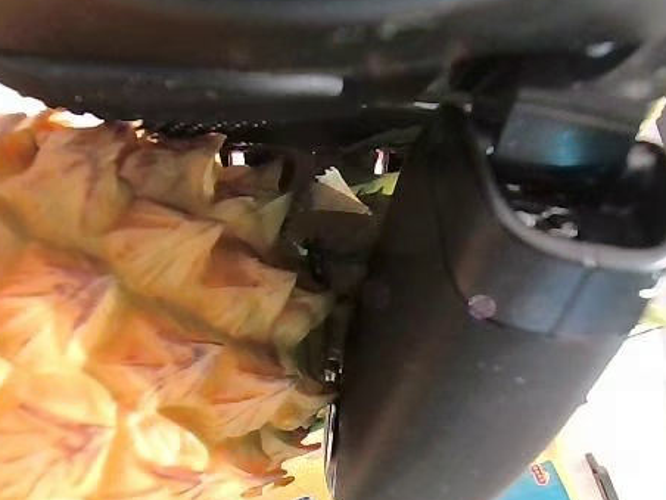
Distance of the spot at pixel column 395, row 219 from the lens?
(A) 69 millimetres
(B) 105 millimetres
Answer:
(A)
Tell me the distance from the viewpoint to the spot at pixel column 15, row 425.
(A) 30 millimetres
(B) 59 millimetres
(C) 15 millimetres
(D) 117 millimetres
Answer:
(B)
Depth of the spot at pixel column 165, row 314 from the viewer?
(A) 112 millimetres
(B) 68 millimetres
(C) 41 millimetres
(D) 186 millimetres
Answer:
(B)
